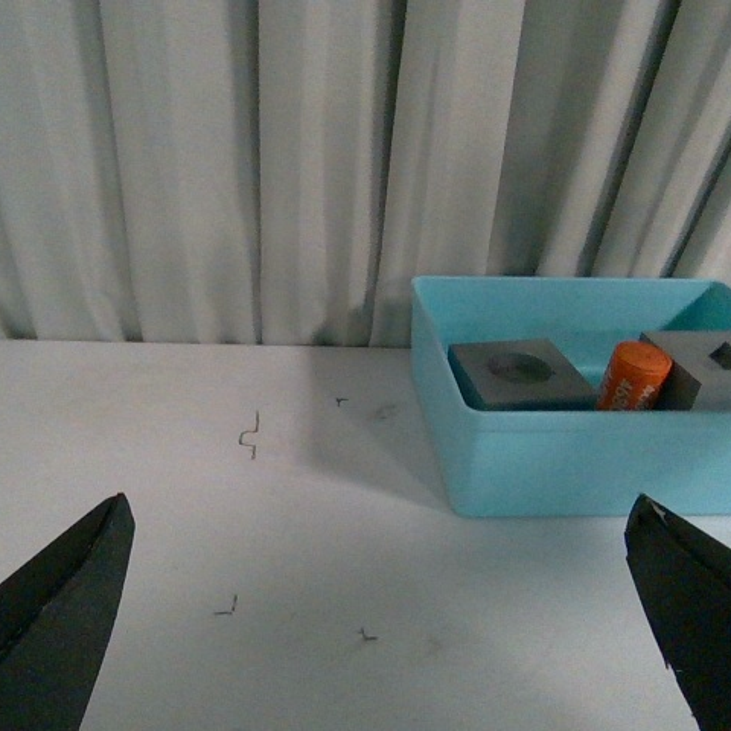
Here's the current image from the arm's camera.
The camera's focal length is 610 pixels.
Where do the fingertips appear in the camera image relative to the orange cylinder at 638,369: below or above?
below
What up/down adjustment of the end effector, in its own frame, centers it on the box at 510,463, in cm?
19.9 down
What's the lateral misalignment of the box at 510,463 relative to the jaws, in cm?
13.2 to the right
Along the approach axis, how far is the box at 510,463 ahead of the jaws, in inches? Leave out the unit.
10.3
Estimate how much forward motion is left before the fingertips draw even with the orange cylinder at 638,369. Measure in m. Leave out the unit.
0.332
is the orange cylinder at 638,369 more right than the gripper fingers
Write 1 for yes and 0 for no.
1
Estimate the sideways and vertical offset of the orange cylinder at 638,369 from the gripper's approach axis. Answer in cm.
24.7 to the right, 16.2 down
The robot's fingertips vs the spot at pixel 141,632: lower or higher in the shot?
higher
